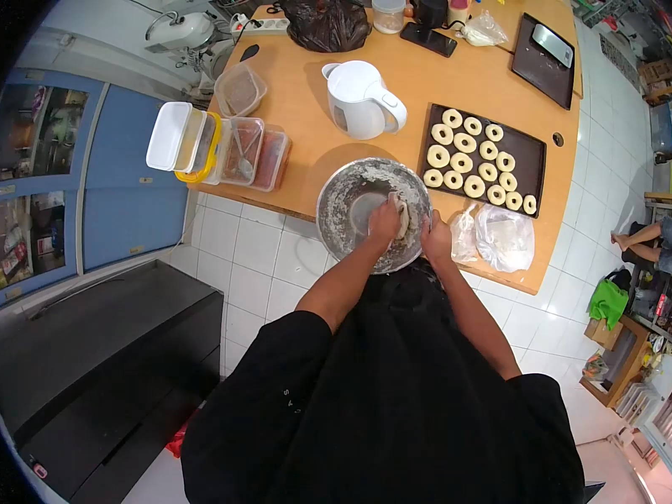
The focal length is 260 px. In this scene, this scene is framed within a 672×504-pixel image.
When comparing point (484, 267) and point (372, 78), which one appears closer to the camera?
point (372, 78)

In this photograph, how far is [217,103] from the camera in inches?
25.19

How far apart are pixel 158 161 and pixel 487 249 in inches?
32.35

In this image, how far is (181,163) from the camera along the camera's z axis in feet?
1.617

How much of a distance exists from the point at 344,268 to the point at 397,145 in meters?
0.375

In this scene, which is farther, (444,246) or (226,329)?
(226,329)

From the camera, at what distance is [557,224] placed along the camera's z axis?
1.846ft

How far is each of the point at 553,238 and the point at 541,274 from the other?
0.121 meters

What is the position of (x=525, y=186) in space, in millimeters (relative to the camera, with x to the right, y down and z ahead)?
(521, -191, 563)

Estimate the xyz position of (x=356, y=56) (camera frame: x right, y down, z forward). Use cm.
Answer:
(4.4, -56.3, 58.7)

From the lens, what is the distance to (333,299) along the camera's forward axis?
40.6 cm

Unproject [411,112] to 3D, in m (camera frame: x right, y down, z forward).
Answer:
(0.192, -0.373, 0.592)

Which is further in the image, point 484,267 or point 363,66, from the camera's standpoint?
point 484,267

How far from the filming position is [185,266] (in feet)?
5.268

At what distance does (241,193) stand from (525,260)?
0.837 m

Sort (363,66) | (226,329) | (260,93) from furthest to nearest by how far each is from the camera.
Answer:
(226,329), (260,93), (363,66)

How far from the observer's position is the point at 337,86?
43.2cm

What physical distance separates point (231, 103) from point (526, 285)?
40.56 inches

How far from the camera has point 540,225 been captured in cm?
57.0

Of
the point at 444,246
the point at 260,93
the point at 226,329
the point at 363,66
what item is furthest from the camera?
the point at 226,329

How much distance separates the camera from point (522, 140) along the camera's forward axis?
53.6 centimetres

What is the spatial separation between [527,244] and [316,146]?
65.0 centimetres

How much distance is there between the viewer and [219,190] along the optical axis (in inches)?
27.72
